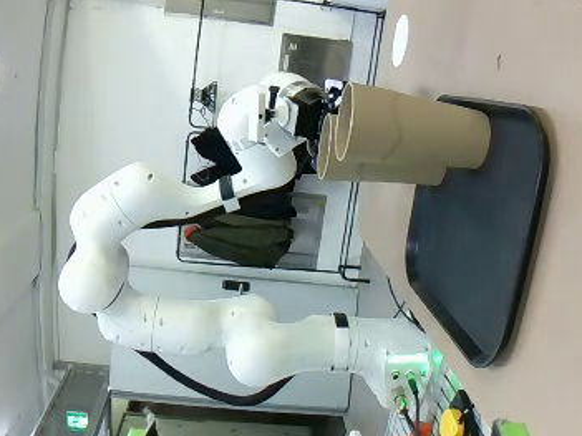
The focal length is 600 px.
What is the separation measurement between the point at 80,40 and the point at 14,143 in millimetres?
1051

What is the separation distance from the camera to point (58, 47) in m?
3.93

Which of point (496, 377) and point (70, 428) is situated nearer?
point (496, 377)

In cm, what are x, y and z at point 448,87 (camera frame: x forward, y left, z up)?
(78.3, -21.1, 18.0)

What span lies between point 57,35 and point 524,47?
3.99 m

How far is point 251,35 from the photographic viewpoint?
4192 millimetres

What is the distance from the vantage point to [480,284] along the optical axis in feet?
2.02

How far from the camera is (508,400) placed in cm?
52.2

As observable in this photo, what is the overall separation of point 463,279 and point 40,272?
404.6 cm

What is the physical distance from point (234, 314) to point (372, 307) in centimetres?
327.6

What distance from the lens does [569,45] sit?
47.5 centimetres

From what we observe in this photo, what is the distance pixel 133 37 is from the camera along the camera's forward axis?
414.3 cm

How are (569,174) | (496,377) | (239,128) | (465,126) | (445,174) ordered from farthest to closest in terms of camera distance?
(239,128), (445,174), (465,126), (496,377), (569,174)

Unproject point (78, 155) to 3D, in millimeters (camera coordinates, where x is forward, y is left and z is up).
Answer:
(4292, 1580, 486)

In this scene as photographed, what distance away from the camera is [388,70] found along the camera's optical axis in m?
1.12

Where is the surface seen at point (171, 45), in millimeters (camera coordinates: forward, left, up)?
(4175, 861, 1250)

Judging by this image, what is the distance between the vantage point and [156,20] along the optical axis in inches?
162.61

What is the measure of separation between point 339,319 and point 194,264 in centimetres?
355.5

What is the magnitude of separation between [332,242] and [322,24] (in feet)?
5.44

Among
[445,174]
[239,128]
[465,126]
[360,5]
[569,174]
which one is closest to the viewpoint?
[569,174]

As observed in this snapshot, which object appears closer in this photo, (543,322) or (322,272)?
(543,322)

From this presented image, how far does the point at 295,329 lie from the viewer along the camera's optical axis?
3.571 feet

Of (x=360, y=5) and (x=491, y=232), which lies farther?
(x=360, y=5)
